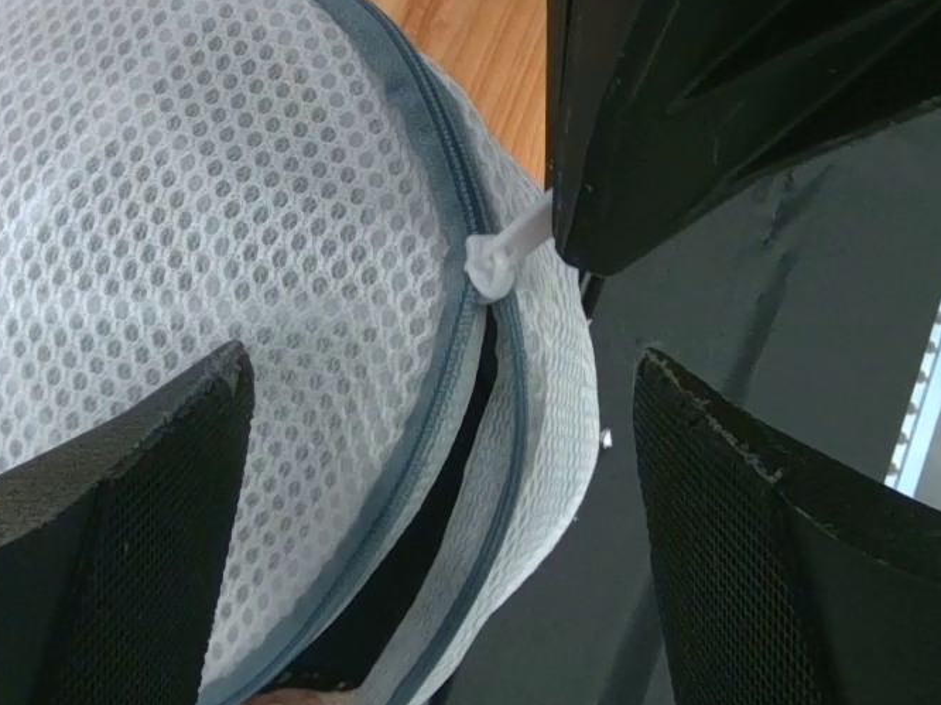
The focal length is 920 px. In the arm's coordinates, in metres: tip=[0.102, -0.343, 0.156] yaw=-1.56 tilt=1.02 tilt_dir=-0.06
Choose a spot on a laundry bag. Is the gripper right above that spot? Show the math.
Laundry bag: pixel (146, 163)
Going straight down, the gripper lands at: (440, 370)
Error right in the picture ~ -0.051 m
Error up in the picture ~ 0.035 m
Picture right, in the arm's axes = (cos(yaw), sin(yaw)) = (cos(-1.56), sin(-1.56)) = (0.011, -1.000)
Picture up, in the arm's axes = (-sin(yaw), cos(yaw)) = (1.000, 0.011)
Move = error right * picture right + error up * picture up = -0.051 * (0.011, -1.000) + 0.035 * (1.000, 0.011) = (0.034, 0.051) m
New position = tip + move = (0.102, -0.343) + (0.034, 0.051) = (0.136, -0.292) m
Distance to move = sqrt(0.034**2 + 0.051**2) = 0.061 m
Lined up (within 0.02 m)? 0.061 >= 0.02, so no
